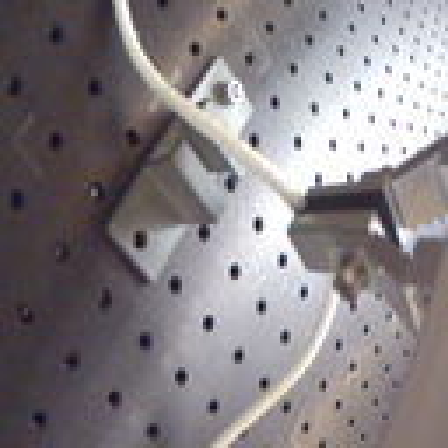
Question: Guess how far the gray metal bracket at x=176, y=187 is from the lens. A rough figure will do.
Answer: 15 centimeters

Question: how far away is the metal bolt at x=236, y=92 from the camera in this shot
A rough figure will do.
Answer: 18 centimeters

